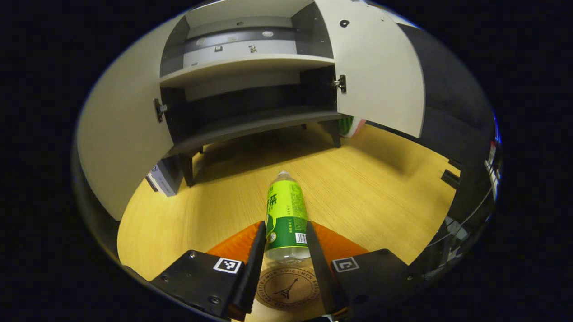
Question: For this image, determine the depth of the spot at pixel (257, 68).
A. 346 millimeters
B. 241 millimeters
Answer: A.

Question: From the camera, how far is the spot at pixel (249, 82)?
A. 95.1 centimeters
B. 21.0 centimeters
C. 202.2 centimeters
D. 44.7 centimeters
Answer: D.

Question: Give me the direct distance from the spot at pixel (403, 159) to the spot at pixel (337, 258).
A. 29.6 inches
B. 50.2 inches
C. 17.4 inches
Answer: C.

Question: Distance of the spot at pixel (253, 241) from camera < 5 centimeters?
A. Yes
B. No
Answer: B.

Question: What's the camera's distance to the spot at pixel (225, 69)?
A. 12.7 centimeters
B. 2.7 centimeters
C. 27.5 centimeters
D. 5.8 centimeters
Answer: C.

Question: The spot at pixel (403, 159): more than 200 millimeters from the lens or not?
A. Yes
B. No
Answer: A.

